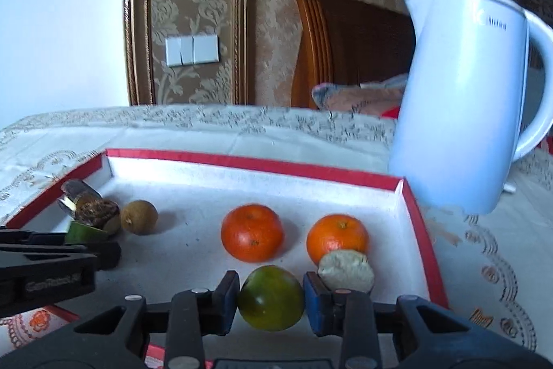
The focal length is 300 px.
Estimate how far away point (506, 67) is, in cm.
20.1
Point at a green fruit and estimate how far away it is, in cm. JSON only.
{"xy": [271, 297], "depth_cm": 12.3}
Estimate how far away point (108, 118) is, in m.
0.52
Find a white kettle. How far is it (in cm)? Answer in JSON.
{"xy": [458, 141], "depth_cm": 25.2}
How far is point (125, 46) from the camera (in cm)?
72.4
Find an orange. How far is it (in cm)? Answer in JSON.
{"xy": [334, 231], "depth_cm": 18.9}
